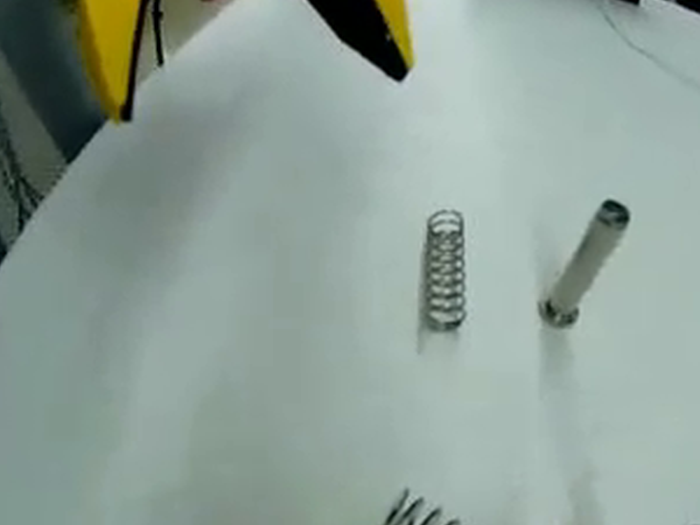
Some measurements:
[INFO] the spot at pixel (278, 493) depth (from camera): 14.2 centimetres
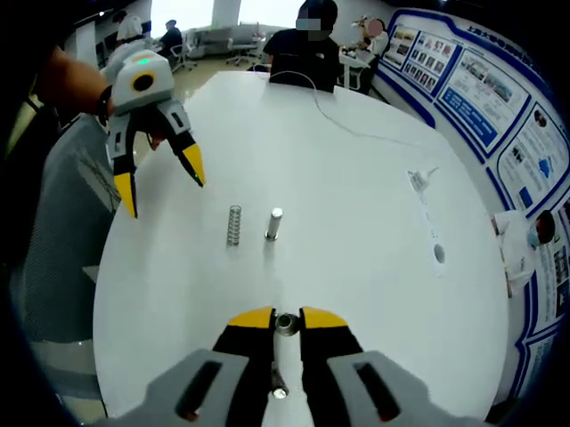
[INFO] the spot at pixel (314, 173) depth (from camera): 31.7 centimetres
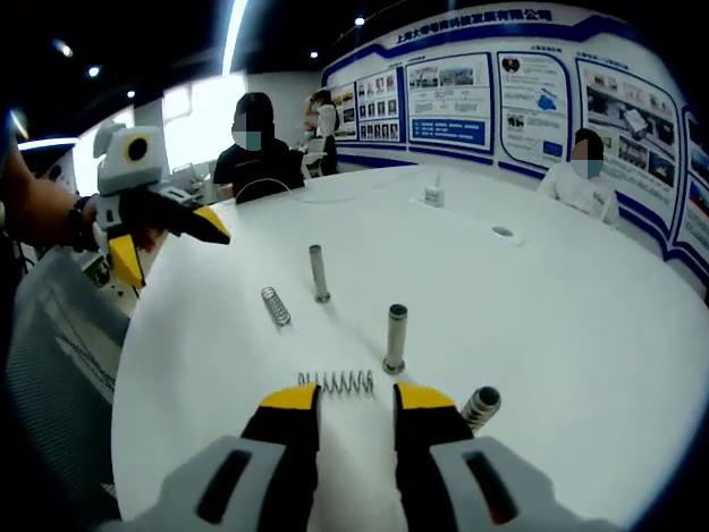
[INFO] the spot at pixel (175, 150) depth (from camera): 304.8 centimetres
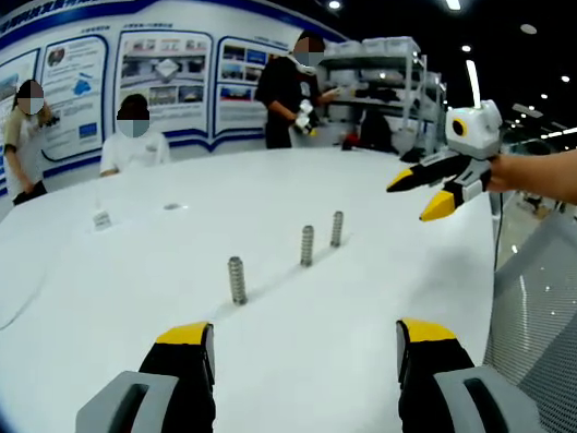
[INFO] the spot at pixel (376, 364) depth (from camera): 17.1 centimetres
